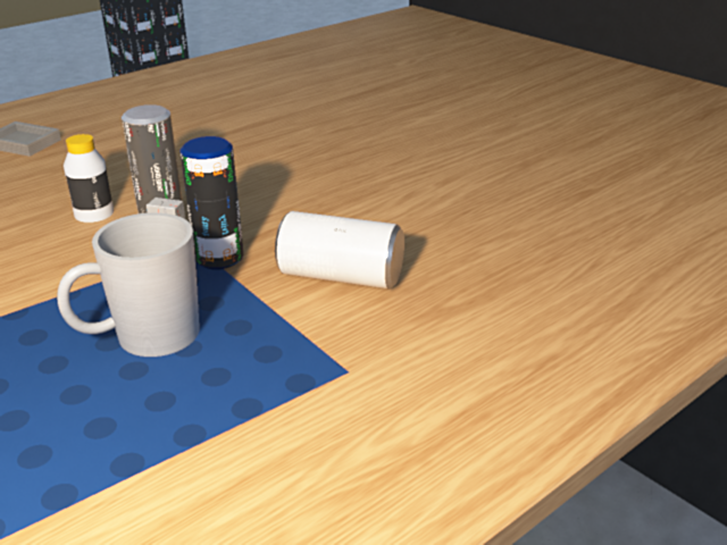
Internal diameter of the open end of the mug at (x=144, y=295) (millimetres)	78
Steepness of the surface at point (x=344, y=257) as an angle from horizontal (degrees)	71
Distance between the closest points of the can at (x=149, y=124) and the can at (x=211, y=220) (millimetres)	73
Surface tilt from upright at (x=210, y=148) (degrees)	88
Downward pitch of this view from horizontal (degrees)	31
